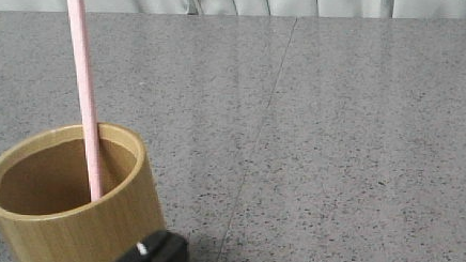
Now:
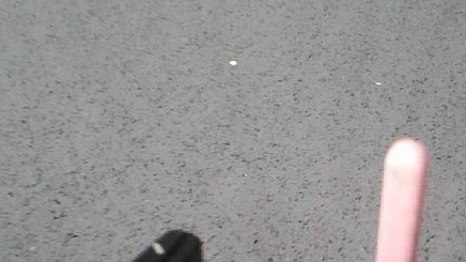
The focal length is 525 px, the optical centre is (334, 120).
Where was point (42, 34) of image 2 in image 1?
out of view
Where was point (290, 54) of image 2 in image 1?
[73, 79]
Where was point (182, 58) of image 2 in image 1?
out of view
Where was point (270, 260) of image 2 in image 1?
hidden
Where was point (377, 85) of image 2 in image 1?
[140, 85]
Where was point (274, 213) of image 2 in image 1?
hidden
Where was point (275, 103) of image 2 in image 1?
[63, 106]
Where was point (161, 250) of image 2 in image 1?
on the gripper
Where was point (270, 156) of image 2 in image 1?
hidden
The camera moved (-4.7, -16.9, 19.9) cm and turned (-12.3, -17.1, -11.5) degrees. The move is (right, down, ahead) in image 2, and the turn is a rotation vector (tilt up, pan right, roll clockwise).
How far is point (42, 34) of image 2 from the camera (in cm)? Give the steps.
Same point in image 1: out of view, so can't triangulate
Depth by eye ≈ 48.7 cm
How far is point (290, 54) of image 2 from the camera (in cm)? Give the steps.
Same point in image 1: (73, 79)
Lens distortion: small
Corrected for the turn = (73, 79) rotated by (12.3, 17.1, 11.5) degrees = (263, -63)
Parallax in y = -63 - 54 = -117 px
Pixels from centre = -63 - 120 = -183 px
Depth = (focal length * move down - pixels from centre * move ahead) / parallax = (525 * (-16.9) - (-183) * 19.9) / (-117) = (-8872.5 - (-3641.7)) / (-117) = -5230.8 / (-117) = 44.7 cm
